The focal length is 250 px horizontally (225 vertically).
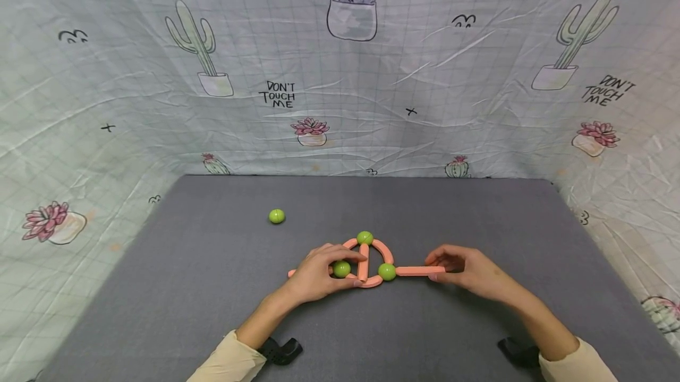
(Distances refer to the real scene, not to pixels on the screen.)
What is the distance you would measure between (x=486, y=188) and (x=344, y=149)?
0.391 meters

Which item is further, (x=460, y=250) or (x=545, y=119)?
(x=545, y=119)

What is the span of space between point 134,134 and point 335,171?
467mm

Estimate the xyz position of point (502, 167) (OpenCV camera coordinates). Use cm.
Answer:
(41.3, -7.2, 64.5)

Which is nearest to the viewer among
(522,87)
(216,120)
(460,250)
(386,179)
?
(460,250)

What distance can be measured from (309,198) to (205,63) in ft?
1.215

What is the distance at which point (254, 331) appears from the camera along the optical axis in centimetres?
35.7

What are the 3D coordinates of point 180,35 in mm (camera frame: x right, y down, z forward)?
(-269, -290, 414)

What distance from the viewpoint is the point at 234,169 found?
2.214ft

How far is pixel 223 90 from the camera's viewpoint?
1.590 feet

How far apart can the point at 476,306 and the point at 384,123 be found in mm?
428

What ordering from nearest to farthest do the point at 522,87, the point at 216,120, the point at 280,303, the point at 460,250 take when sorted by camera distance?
the point at 280,303 < the point at 460,250 < the point at 522,87 < the point at 216,120

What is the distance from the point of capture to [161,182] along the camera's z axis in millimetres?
655

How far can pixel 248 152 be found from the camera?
2.052 ft

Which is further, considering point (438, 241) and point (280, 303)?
point (438, 241)

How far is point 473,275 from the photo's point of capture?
1.277 ft

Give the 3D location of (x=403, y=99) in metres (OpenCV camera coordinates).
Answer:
(0.118, -0.201, 0.484)

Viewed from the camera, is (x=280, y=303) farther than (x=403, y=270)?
No

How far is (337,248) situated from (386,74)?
1.178 feet

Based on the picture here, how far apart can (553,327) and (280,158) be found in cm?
60.5

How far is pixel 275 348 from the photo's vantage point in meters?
0.376

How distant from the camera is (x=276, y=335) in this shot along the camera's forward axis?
16.61 inches

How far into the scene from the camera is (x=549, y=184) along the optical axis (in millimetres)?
660
